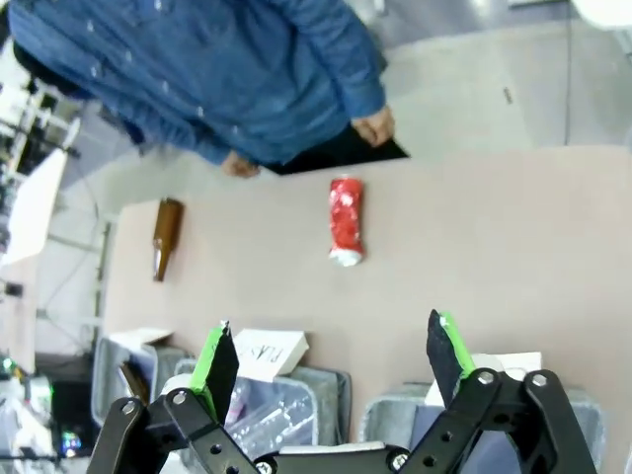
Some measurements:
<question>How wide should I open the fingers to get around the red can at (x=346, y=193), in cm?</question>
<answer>4.4cm</answer>
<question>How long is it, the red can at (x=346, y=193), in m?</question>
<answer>0.132m</answer>
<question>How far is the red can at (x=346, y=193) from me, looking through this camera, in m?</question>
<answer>0.534m</answer>
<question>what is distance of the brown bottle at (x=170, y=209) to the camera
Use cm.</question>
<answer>76.1cm</answer>
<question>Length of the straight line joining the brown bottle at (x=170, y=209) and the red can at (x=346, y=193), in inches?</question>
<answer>17.1in</answer>
